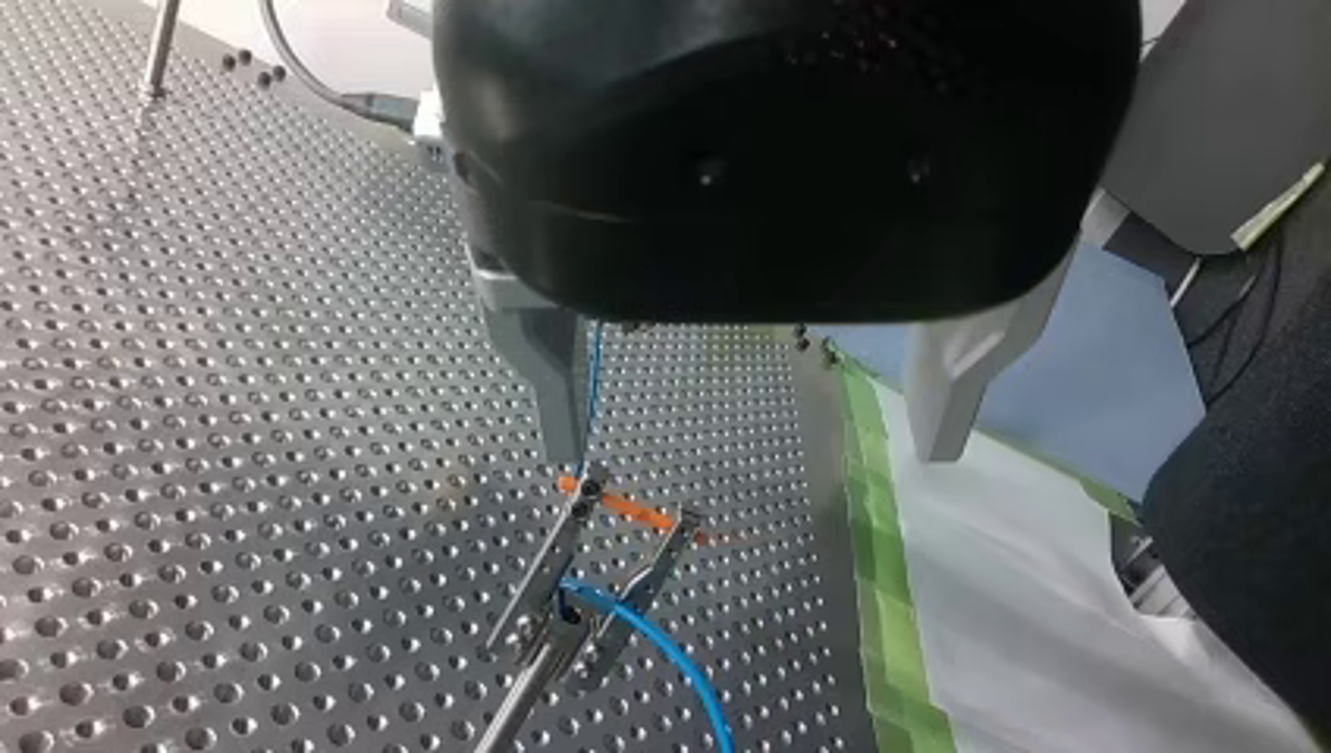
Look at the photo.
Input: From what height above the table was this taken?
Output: 29.0 cm
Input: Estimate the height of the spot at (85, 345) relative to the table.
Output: 0.0 cm
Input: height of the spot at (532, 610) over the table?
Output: 12.3 cm
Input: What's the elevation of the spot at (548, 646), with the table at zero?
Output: 11.4 cm
